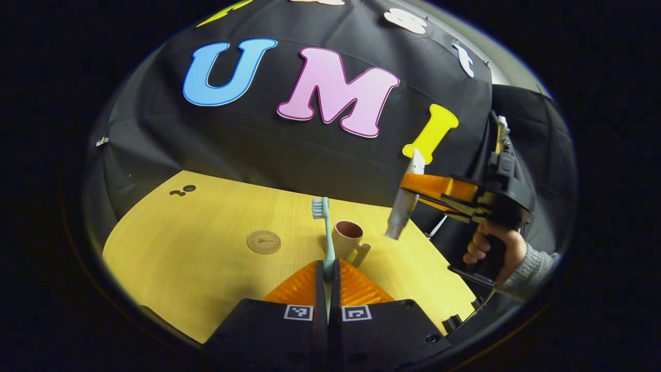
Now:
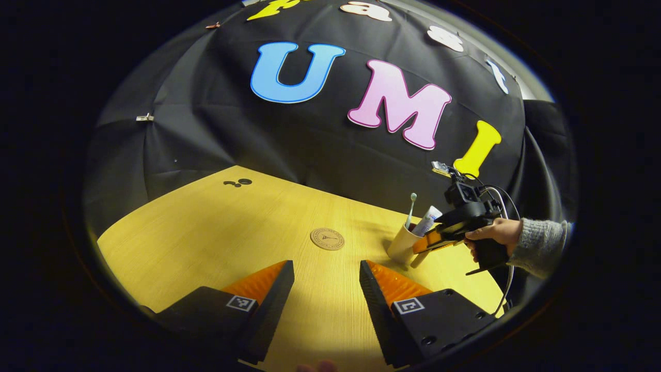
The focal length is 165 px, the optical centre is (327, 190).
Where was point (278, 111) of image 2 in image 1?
[212, 114]
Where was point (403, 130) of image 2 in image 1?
[340, 120]
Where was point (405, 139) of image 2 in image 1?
[342, 129]
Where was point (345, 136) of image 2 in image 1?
[278, 132]
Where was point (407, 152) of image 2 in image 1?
[347, 141]
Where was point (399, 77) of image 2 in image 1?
[337, 63]
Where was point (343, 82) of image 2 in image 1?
[272, 75]
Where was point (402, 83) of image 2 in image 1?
[339, 70]
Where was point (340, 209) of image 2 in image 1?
[280, 207]
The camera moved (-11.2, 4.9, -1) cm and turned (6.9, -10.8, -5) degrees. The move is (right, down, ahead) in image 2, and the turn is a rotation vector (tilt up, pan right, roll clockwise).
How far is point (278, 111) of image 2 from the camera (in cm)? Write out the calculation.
Same point in image 1: (212, 114)
Lens distortion: too large to triangulate
Estimated depth: about 49.7 cm
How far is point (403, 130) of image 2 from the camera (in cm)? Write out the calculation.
Same point in image 1: (340, 120)
Lens distortion: too large to triangulate
Estimated depth: about 51.6 cm
